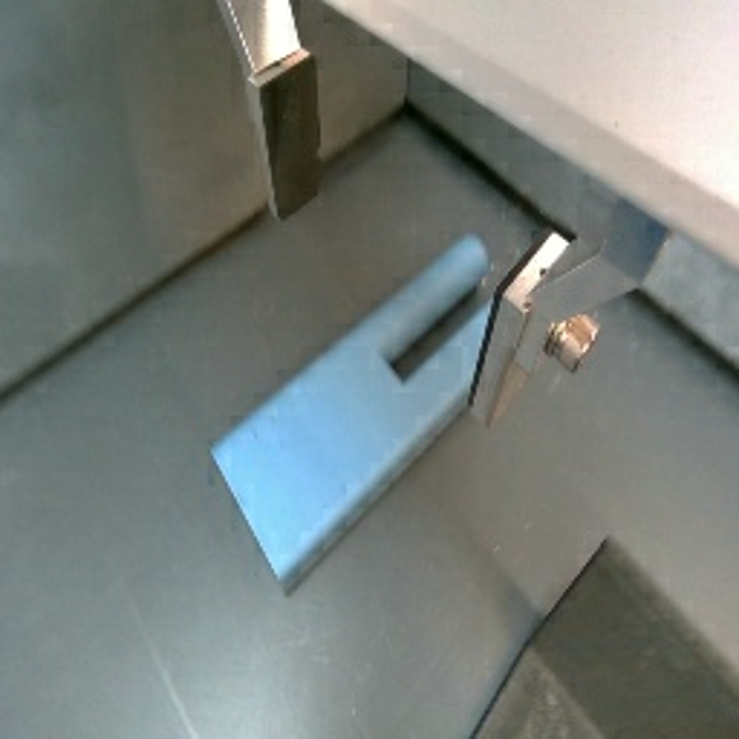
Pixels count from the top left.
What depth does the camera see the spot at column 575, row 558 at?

18.2 cm

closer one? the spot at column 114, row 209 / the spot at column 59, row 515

The spot at column 59, row 515

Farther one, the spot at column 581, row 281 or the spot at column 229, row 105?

The spot at column 229, row 105

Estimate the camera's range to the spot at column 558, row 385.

21.8 cm

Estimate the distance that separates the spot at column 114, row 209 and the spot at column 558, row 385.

22.5 cm

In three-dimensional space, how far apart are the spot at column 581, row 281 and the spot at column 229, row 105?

20.7 cm

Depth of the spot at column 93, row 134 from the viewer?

21.0 cm

